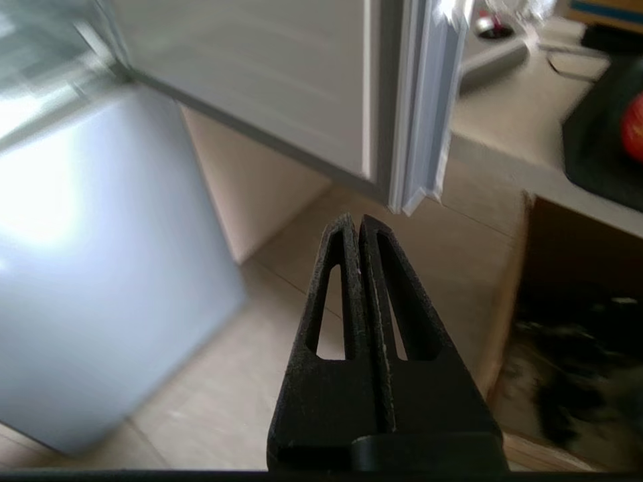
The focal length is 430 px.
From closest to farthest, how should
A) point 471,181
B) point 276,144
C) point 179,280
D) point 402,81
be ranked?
point 402,81, point 276,144, point 179,280, point 471,181

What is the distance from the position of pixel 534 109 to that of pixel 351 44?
28.7 cm

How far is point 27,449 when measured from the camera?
3.497ft

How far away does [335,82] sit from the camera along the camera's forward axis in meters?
0.434

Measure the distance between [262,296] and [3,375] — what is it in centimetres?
72.2

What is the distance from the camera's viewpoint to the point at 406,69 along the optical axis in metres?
0.375

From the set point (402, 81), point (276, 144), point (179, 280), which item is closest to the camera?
point (402, 81)

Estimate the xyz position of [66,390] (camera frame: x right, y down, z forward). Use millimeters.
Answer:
(-573, 336, 970)

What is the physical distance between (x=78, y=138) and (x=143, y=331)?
0.522 m

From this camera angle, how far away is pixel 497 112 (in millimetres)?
546

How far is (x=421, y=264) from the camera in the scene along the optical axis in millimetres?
1445

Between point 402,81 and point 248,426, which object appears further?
point 248,426

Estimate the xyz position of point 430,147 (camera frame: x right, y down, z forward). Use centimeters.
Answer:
(11.9, -10.3, 47.6)

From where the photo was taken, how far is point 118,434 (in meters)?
1.166

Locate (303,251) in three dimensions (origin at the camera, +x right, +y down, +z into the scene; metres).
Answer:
(-0.061, 0.034, 1.504)

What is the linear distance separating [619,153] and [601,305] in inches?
35.77

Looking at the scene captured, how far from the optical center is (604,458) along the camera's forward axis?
1.008 metres

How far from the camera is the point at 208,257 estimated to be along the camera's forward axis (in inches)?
44.74

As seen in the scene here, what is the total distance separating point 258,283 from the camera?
1438mm

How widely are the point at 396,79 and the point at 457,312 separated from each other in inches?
42.03

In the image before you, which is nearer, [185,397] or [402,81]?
[402,81]

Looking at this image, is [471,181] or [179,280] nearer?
[179,280]

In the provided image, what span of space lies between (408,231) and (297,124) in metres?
1.081
